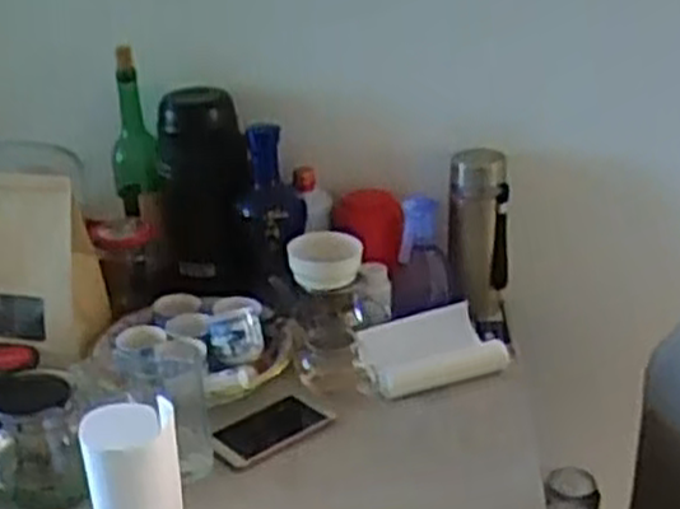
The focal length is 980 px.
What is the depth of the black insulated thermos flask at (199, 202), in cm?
127.4
